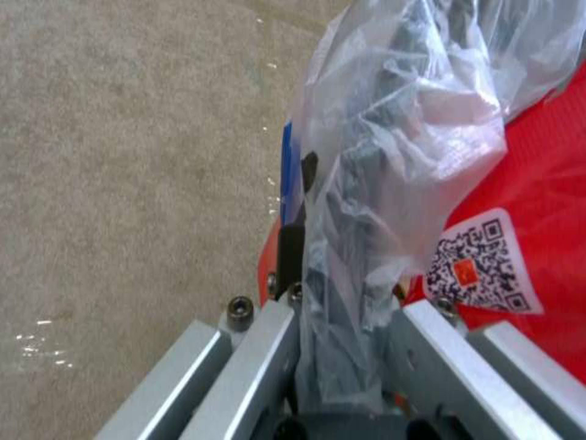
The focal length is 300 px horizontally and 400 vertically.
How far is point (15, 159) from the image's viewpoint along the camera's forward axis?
39.8 centimetres

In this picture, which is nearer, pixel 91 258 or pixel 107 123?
pixel 91 258

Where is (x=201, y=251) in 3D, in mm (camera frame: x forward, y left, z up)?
(441, 136, -35)

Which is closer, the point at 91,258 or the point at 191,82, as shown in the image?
the point at 91,258

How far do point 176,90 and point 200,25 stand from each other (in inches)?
6.54

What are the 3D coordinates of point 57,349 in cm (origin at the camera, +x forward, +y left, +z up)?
(33.5, 26.8, -11.1)

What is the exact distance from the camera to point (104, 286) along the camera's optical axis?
377 millimetres

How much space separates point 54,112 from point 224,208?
27.3cm

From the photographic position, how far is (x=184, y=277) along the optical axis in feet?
1.37

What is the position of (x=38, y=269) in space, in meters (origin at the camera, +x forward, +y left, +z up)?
(0.359, 0.310, -0.045)

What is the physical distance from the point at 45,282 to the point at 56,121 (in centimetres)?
19.4

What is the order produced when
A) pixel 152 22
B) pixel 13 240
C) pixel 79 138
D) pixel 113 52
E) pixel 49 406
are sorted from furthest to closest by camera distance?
pixel 152 22, pixel 113 52, pixel 79 138, pixel 13 240, pixel 49 406

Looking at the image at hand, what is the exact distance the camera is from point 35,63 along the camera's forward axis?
0.47 metres

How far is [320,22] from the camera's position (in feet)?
2.69

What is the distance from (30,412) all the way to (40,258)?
13.3 centimetres

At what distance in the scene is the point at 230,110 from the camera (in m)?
0.57

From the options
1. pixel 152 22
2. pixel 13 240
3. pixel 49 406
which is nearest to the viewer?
pixel 49 406

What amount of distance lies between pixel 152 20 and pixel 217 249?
15.77 inches

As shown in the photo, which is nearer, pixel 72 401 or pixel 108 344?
pixel 72 401

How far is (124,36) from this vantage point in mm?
552

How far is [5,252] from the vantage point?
35.3 centimetres

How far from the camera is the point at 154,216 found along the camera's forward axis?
437mm

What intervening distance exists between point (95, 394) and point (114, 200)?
0.638 ft
